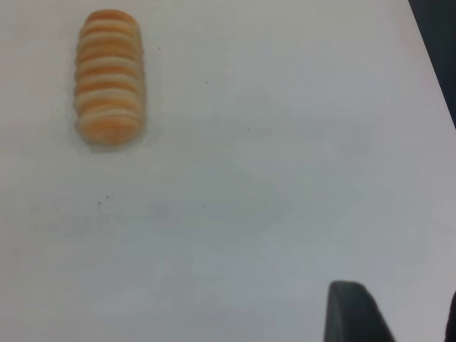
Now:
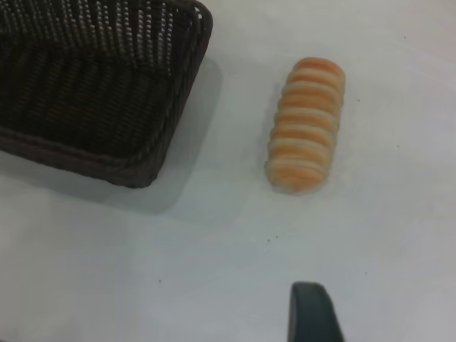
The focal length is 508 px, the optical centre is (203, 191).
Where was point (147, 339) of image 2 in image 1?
out of view
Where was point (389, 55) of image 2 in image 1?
[178, 3]
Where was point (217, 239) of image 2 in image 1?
[42, 215]
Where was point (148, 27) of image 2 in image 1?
out of view
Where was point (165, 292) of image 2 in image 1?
out of view
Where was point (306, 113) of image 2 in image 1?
[105, 63]
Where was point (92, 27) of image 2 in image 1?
out of view
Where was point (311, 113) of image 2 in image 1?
[110, 62]
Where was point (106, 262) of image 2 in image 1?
out of view
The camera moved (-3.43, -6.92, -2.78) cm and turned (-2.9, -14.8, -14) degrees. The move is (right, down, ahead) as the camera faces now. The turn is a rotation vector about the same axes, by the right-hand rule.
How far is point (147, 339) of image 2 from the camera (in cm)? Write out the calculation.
Match in image 1: out of view, so can't triangulate
Depth ≈ 46.9 cm
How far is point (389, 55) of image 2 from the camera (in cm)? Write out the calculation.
Match in image 1: (178, 3)
Lens distortion: small
With the camera's turn undone = (178, 3) rotated by (2.9, 14.8, 14) degrees = (363, -17)
Parallax in y = -17 − 55 = -72 px
Pixels from centre = -17 − 191 = -208 px
Depth = (focal length × move down − pixels from centre × move ahead) / parallax = (508 × (-6.92) − (-208) × (-2.78)) / (-72) = (-3515.36 − 578.24) / (-72) = -4093.6 / (-72) = 56.9 cm
